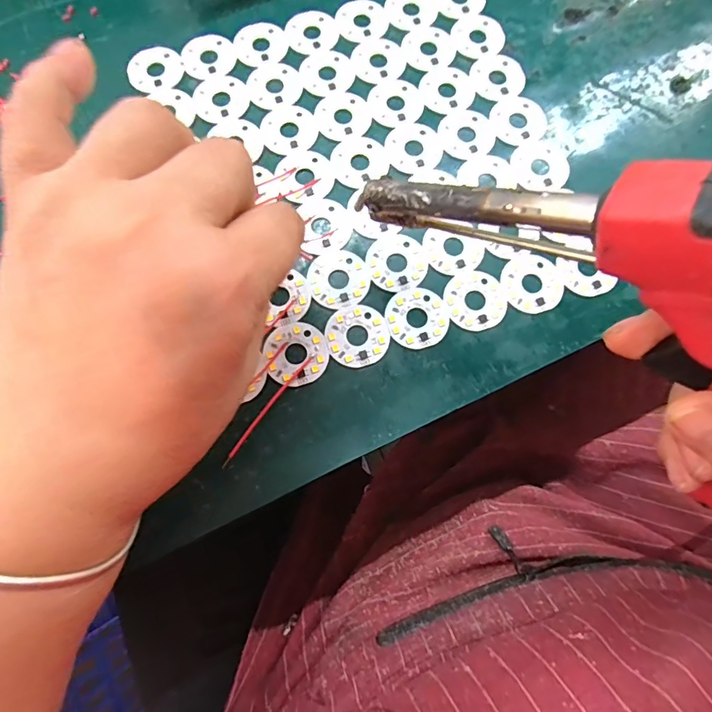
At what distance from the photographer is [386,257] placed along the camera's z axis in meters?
0.237

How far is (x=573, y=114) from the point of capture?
0.262 meters

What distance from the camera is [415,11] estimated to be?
0.279 m

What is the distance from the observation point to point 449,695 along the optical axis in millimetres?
171

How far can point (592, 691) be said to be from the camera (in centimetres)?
15.4

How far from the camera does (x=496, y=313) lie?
23.1cm

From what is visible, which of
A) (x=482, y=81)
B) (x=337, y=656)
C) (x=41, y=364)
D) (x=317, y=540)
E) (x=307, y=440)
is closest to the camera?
(x=41, y=364)

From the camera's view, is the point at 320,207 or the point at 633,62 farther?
the point at 633,62

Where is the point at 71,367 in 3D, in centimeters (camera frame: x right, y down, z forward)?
(-8.1, 0.3, 13.3)

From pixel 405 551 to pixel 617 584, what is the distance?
0.379 ft

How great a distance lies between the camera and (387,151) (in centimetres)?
25.3

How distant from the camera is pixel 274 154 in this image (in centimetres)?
25.1

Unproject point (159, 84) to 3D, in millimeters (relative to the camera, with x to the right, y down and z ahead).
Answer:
(-110, -153, 262)

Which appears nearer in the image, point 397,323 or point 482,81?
point 397,323

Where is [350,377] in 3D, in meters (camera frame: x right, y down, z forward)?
(-0.003, 0.010, 0.222)

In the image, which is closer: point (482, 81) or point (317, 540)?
point (482, 81)

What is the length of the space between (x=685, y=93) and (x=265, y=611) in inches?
15.73

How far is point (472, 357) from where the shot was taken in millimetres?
226

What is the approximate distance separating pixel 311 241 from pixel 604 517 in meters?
0.247

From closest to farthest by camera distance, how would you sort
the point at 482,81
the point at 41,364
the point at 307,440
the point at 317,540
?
the point at 41,364, the point at 307,440, the point at 482,81, the point at 317,540

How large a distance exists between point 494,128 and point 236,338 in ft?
0.661

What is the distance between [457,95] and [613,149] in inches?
3.58

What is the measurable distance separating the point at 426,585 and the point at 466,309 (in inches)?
6.23
